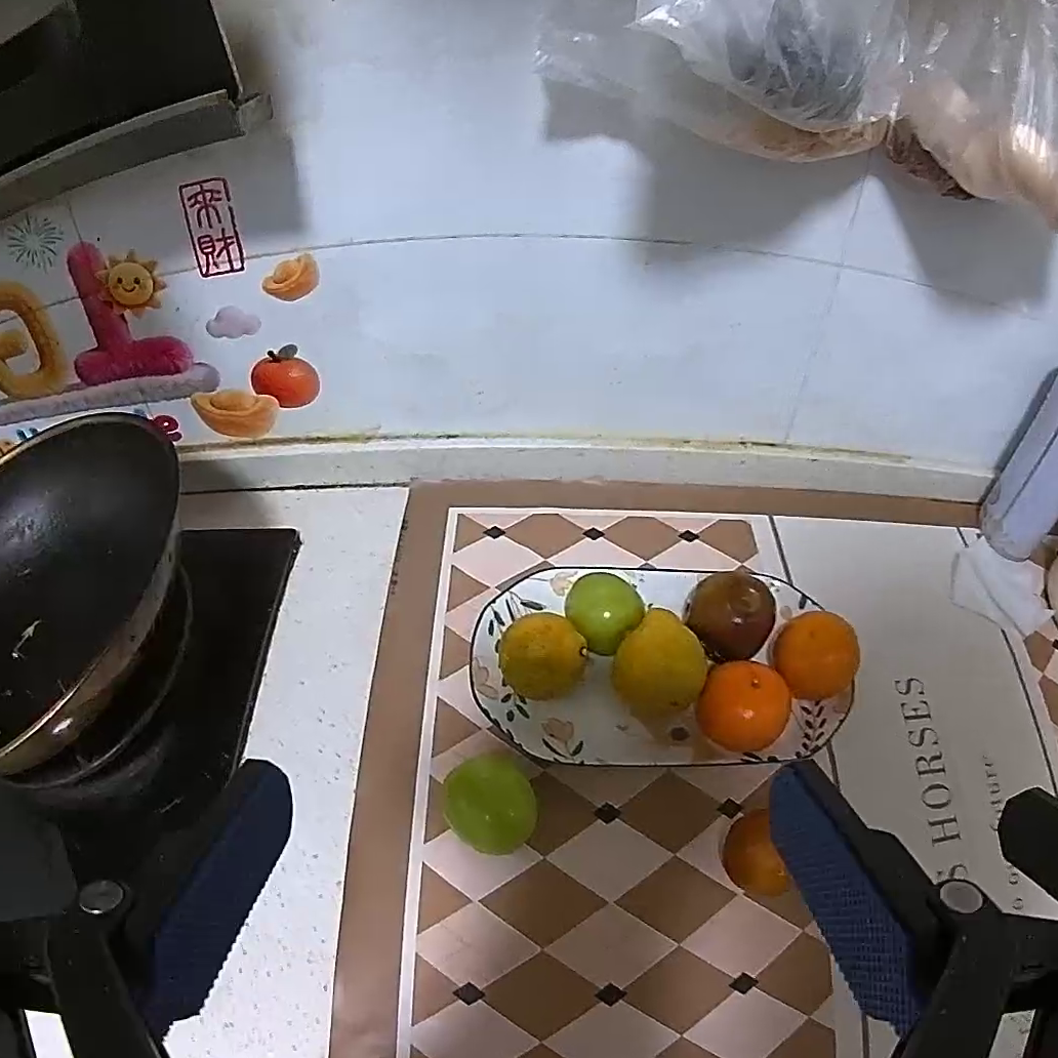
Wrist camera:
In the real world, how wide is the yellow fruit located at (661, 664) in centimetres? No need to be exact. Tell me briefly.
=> Looks like 6 centimetres.
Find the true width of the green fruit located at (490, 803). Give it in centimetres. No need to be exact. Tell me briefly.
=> I'd put it at 5 centimetres.
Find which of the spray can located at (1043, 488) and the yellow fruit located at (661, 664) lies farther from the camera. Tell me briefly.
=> It would be the spray can.
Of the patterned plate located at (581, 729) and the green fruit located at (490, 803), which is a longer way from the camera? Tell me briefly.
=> My answer is the patterned plate.
